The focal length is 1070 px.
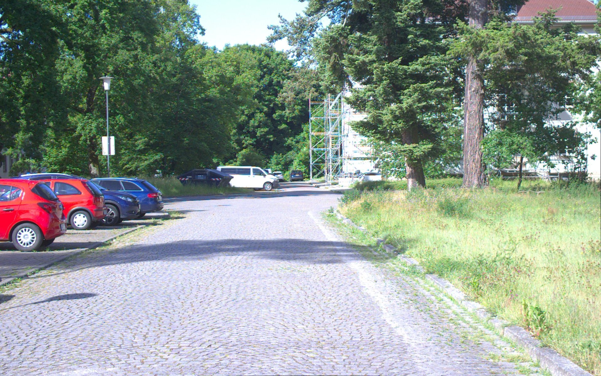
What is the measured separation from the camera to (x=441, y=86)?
4316cm

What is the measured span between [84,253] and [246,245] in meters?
3.26

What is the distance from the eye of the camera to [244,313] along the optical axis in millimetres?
11506

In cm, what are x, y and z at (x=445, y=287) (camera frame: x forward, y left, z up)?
(1422, -195, -136)

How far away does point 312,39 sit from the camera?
48.4 m

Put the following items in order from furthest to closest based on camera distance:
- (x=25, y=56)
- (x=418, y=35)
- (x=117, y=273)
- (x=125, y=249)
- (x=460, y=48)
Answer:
(x=25, y=56) > (x=418, y=35) > (x=460, y=48) > (x=125, y=249) > (x=117, y=273)

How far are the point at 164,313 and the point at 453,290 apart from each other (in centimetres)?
397

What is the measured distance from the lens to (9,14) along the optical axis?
159ft

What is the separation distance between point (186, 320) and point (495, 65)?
32.2m

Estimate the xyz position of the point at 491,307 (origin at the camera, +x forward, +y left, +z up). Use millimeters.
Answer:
(11653, -2097, -1329)

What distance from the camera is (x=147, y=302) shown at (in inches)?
496

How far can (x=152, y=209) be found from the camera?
3693 centimetres

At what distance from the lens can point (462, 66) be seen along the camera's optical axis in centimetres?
4843

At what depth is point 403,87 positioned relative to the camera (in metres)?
44.7

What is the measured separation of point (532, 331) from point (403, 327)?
1.47 m

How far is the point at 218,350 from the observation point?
926 cm

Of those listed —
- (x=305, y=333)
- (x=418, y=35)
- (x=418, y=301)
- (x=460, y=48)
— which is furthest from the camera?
(x=418, y=35)

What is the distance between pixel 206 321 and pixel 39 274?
6876mm

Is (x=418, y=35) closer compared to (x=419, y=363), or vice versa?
(x=419, y=363)

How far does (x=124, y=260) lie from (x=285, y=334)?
970 centimetres

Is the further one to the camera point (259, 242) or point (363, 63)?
point (363, 63)

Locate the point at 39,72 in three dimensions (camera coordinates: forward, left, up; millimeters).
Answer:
(61931, 14944, 6396)

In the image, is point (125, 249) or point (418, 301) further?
point (125, 249)
